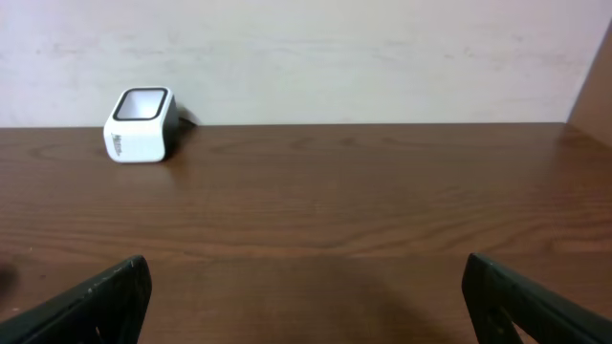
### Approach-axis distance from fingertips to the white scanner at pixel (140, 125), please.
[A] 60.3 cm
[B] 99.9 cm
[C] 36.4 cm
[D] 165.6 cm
C

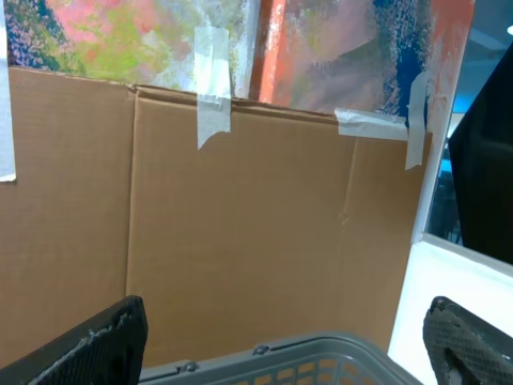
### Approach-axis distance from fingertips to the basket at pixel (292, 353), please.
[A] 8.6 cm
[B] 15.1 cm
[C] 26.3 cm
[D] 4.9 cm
C

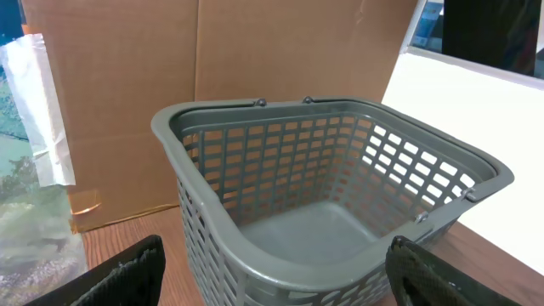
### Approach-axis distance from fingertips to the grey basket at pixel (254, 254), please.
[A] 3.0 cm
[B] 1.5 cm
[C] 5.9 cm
C

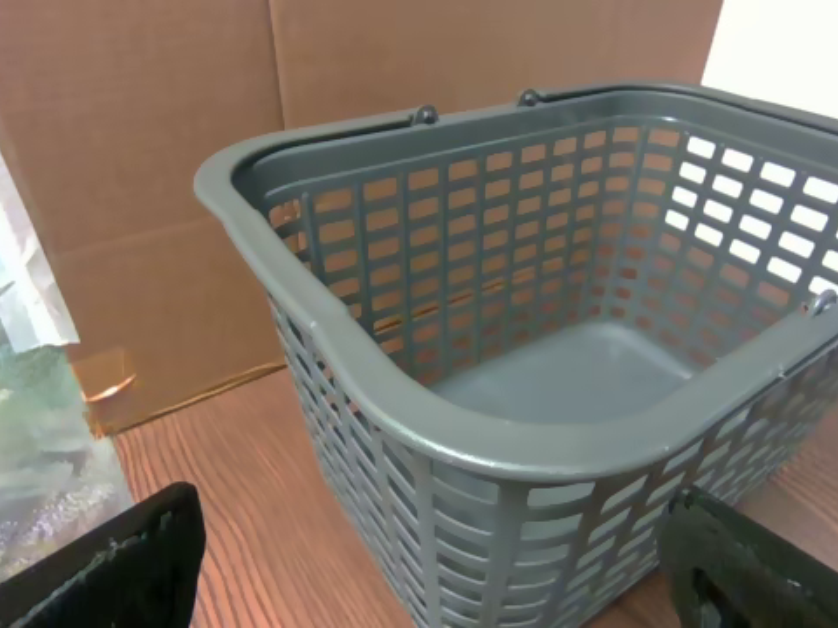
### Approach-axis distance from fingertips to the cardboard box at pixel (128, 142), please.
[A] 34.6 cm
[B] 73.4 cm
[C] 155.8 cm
A

